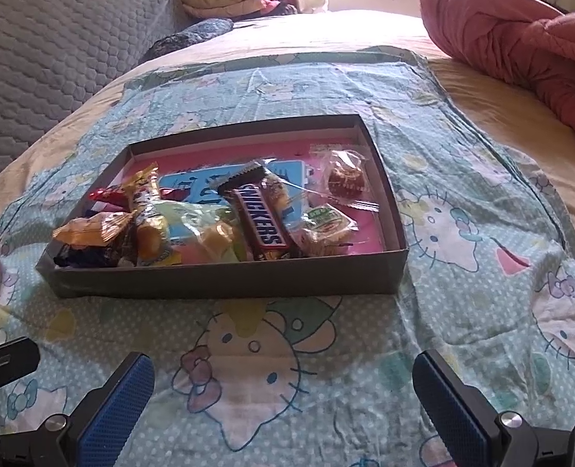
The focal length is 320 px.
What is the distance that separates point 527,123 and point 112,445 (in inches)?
24.37

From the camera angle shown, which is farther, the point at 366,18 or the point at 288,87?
the point at 366,18

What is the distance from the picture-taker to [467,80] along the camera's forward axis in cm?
53.5

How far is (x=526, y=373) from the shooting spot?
0.450 feet

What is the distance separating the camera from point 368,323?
7.20 inches

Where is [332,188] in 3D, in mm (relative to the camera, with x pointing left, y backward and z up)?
(-36, -254, 36)

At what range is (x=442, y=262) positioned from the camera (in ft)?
0.690

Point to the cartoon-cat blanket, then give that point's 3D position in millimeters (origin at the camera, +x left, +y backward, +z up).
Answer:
(289,366), at (-1, -170, -76)

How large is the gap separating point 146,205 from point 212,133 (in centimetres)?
16.0

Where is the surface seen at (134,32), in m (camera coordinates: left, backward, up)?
(0.607, -0.985, 0.835)

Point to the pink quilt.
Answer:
(573, 57)

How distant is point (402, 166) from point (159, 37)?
139.3 cm

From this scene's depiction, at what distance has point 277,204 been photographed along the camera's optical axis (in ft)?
0.832

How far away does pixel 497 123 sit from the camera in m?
0.388

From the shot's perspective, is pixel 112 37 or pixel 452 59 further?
pixel 112 37

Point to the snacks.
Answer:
(186,232)

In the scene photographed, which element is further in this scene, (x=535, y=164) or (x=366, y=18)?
(x=366, y=18)

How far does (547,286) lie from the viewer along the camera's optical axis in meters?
0.183

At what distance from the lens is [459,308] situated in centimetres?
17.9

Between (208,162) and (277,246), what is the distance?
0.182 m
